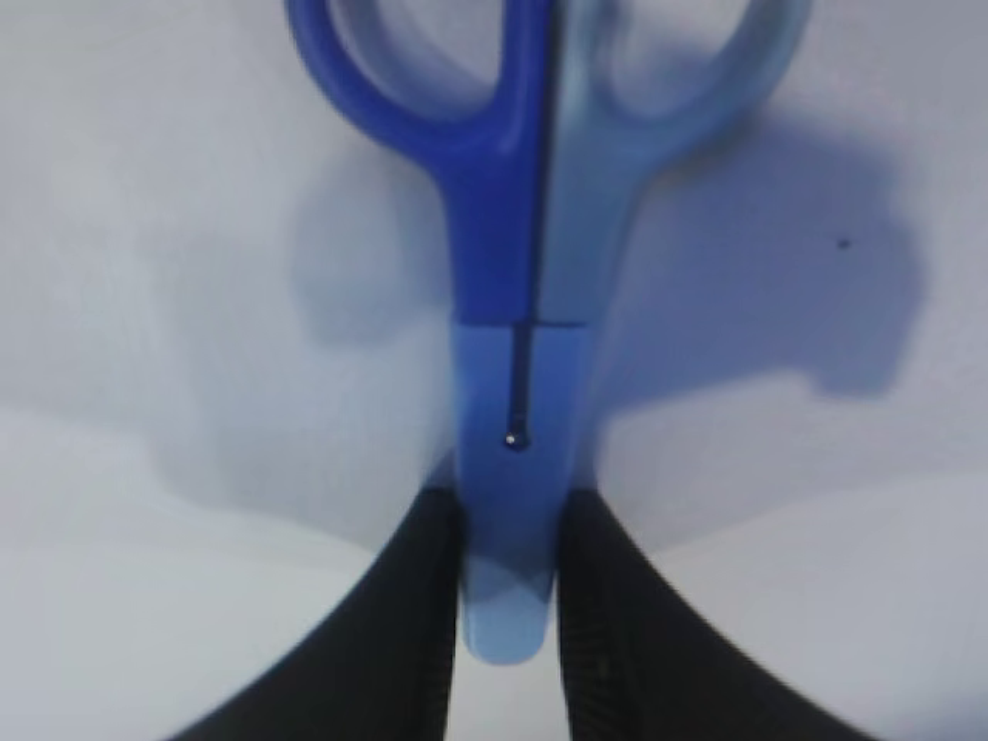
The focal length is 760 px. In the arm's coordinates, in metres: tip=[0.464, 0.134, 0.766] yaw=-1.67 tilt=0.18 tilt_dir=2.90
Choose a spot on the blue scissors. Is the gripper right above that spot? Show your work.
Blue scissors: pixel (533, 232)
Going straight down, the gripper lands at: (509, 544)
Error right in the picture ≈ 0.002 m
Error up in the picture ≈ 0.054 m
Picture right, in the arm's axes = (cos(yaw), sin(yaw)) = (cos(-1.67), sin(-1.67)) = (-0.099, -0.995)
Picture up, in the arm's axes = (-sin(yaw), cos(yaw)) = (0.995, -0.099)
Move = error right × picture right + error up × picture up = 0.002 × (-0.099, -0.995) + 0.054 × (0.995, -0.099) = (0.054, -0.007) m
Goal = tip + move = (0.464, 0.134) + (0.054, -0.007) = (0.518, 0.127) m
Distance to move = √(0.054² + (-0.007)²) = 0.054 m
Lined up (within 0.02 m)? 0.054 ≥ 0.02, so no
